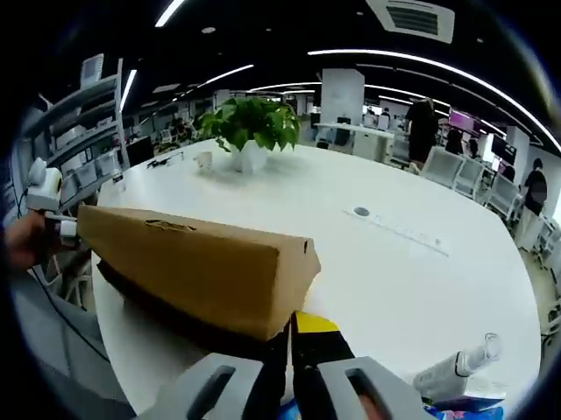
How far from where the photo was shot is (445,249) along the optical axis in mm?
317

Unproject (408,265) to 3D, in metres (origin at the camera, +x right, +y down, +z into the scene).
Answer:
(0.222, 0.076, 0.291)

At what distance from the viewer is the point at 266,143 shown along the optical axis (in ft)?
1.880

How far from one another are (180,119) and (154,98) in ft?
4.283

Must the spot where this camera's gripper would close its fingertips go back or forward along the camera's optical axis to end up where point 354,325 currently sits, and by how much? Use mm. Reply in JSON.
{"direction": "forward", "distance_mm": 80}

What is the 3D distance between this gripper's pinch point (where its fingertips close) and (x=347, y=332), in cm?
12.7

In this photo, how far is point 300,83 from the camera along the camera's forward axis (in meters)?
4.743

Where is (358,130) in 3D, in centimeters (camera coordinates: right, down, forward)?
(112.2, -153.6, 260.2)

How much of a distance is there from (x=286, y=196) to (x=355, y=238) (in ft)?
0.759

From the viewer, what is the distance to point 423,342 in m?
0.166

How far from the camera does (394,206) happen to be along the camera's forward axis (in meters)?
0.475

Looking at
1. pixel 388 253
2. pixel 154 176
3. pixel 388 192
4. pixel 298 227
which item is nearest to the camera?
pixel 388 253

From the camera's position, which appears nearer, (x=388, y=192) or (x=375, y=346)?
(x=375, y=346)

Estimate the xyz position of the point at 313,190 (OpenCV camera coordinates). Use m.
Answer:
(0.072, -0.103, 0.542)

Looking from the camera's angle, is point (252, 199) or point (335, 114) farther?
point (335, 114)

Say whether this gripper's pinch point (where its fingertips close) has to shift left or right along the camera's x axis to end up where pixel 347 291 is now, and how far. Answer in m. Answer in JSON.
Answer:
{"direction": "right", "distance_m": 0.076}

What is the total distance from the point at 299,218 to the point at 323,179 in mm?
258

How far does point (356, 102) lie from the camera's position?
167.05 inches

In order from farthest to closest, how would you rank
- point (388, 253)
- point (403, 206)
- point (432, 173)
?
point (432, 173) > point (403, 206) > point (388, 253)

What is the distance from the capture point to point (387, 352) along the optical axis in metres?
0.169

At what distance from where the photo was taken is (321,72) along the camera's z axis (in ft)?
13.650

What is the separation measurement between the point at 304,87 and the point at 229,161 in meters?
5.842

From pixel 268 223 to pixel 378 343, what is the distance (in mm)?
309

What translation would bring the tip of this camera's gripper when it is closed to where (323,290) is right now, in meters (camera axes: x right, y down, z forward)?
(0.039, 0.041, 0.132)

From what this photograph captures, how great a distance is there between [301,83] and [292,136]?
5978 mm

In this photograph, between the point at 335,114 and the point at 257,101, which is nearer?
the point at 257,101

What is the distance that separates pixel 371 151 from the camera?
104.11 inches
